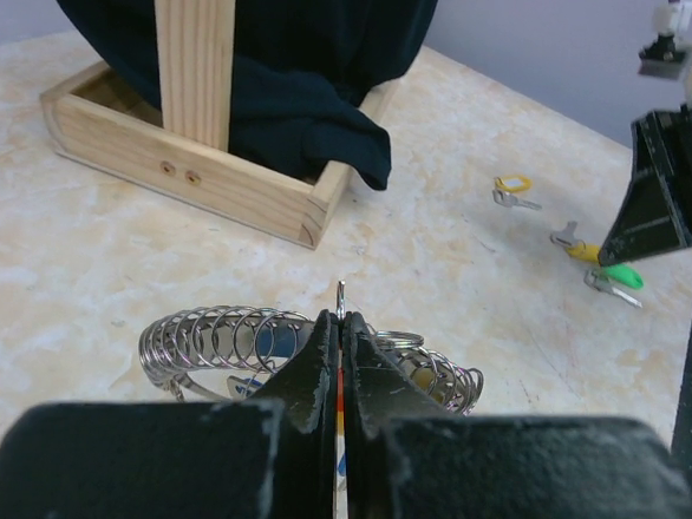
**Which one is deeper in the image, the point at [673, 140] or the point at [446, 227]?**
point at [446, 227]

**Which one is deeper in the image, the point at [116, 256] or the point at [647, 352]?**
point at [647, 352]

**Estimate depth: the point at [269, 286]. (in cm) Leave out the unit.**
33.8

